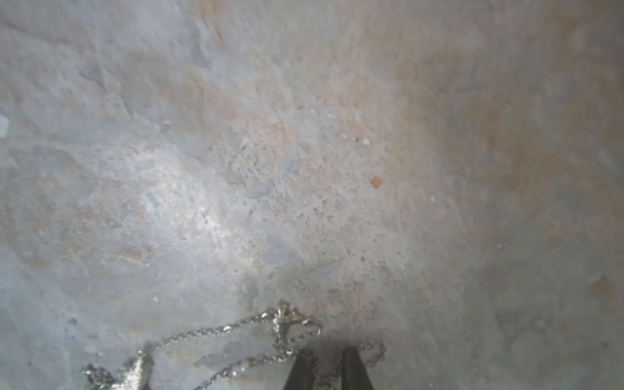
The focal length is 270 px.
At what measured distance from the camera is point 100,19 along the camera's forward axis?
0.085 meters

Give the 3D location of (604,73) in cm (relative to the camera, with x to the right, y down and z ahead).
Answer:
(8.9, -3.4, 7.8)

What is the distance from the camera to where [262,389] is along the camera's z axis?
0.327 feet

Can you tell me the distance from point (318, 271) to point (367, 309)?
22 millimetres

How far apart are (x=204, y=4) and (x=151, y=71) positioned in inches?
0.96

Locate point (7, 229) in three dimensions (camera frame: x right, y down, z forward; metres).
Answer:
(-0.100, 0.010, 0.094)

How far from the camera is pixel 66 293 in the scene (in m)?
0.096

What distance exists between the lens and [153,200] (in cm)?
9.1

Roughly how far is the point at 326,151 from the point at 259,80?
29mm

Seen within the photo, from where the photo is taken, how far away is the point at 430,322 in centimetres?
9.4

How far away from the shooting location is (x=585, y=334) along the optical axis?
93 mm

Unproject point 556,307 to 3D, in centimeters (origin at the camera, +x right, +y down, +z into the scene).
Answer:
(9.0, 3.8, 9.2)

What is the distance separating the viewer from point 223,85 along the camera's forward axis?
0.086 m

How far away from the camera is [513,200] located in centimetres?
8.7

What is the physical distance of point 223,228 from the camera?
0.300ft

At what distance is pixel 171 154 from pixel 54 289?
61 millimetres

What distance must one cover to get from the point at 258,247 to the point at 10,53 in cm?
9.1
